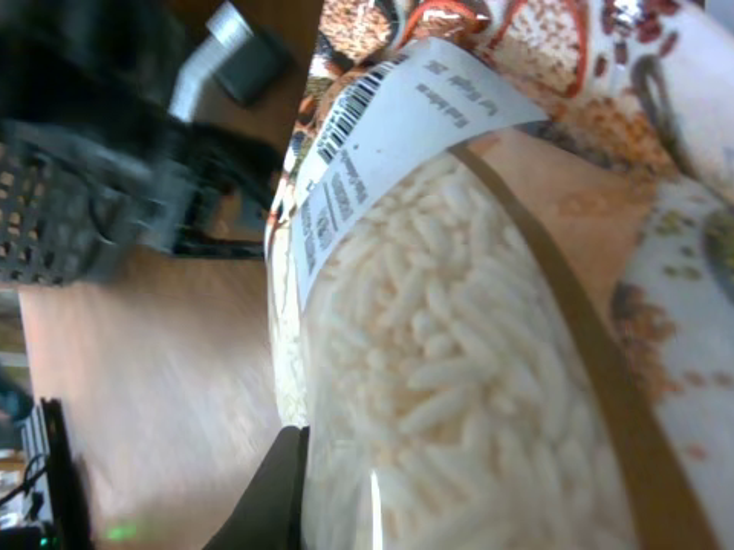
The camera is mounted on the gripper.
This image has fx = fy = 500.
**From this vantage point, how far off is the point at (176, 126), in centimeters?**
27.8 cm

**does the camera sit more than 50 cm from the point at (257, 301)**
nope

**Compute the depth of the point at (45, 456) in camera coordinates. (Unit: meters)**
0.541 m

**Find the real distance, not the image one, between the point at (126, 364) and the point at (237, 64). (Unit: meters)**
0.369 m

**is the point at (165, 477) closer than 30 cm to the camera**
nope

